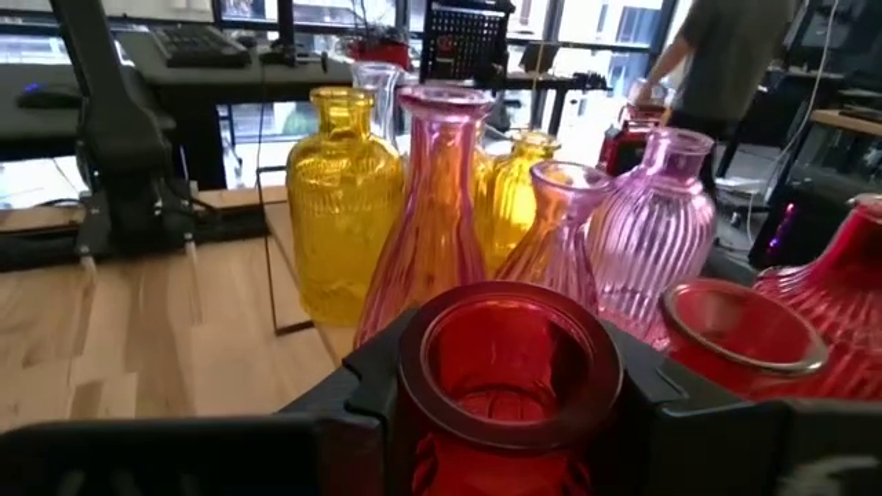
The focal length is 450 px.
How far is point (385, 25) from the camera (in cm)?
299.5
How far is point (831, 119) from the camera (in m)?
2.332
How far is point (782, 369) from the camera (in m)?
0.117
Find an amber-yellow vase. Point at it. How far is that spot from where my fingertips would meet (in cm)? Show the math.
Where the fingertips would meet: at (493, 325), depth ≈ 10.9 cm
Amber-yellow vase: at (345, 164), depth ≈ 23.3 cm
Ahead = object depth - fingertip depth = 23.3 - 10.9 = 12.4 cm
Right of the fingertips ≈ -6.5 cm
Down from the fingertips ≈ -6.3 cm
Distance = sqrt(ahead^2 + right^2 + down^2) = sqrt(12.4^2 + (-6.5)^2 + (-6.3)^2) = 15.4 cm
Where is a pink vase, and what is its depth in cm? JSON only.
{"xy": [651, 233], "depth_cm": 21.7}
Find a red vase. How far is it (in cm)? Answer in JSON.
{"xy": [831, 290], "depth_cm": 15.7}
